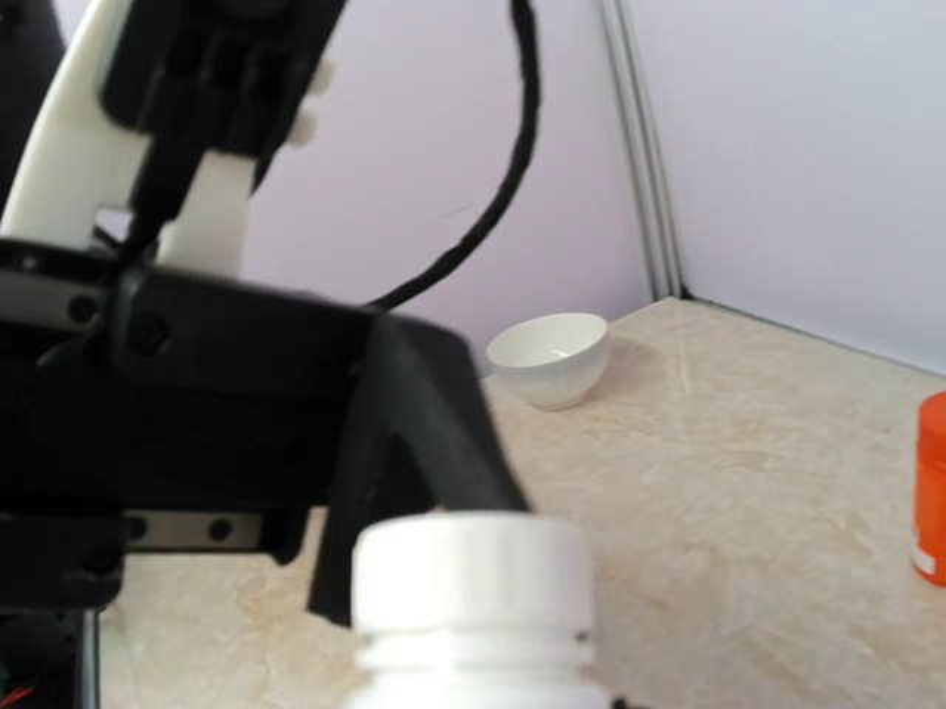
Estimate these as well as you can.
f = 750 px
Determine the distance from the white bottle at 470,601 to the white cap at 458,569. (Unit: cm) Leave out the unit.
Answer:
0.4
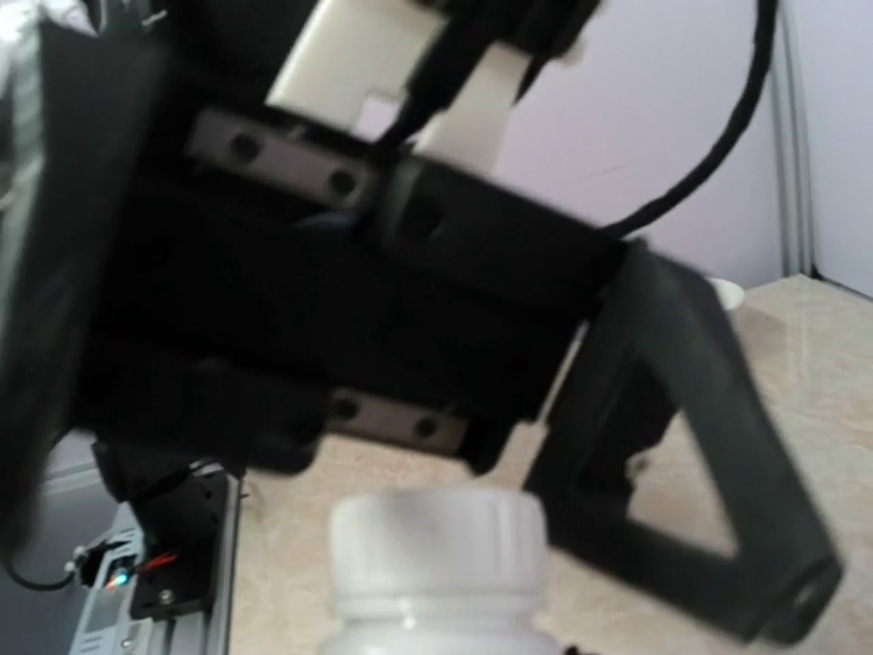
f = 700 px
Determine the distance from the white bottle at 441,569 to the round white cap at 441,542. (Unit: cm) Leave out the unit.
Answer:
0.3
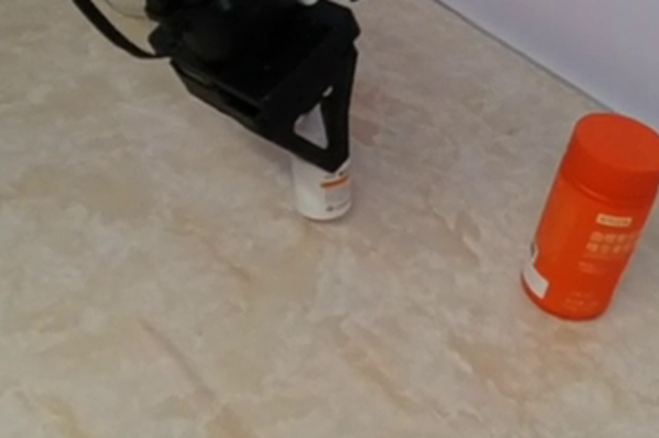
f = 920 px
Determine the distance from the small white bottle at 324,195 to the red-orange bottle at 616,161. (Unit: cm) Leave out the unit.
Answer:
16.6
